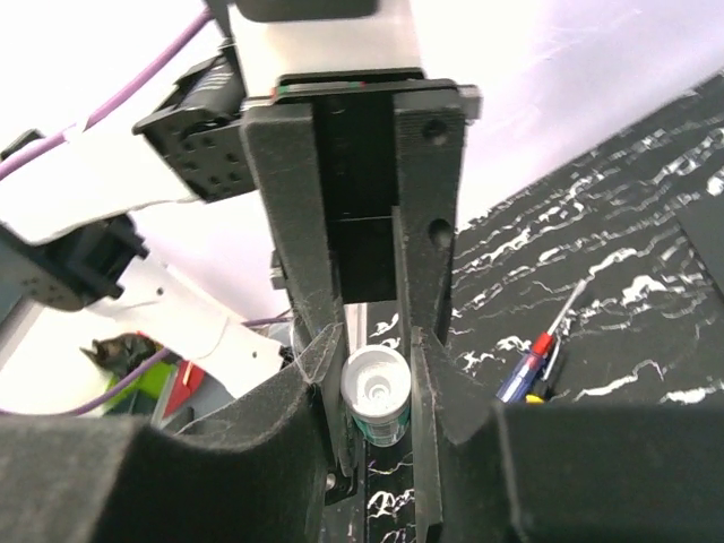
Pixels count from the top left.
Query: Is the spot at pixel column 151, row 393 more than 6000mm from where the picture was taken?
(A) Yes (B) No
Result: (B) No
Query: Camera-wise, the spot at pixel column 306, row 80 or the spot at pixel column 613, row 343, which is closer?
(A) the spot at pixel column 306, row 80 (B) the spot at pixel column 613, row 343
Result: (A) the spot at pixel column 306, row 80
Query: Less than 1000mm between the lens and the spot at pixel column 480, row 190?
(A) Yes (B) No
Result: (A) Yes
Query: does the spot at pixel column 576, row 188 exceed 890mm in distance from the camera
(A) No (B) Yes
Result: (A) No
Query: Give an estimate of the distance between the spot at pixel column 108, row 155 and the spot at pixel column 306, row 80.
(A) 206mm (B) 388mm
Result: (A) 206mm
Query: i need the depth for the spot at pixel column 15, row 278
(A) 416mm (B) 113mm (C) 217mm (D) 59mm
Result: (A) 416mm
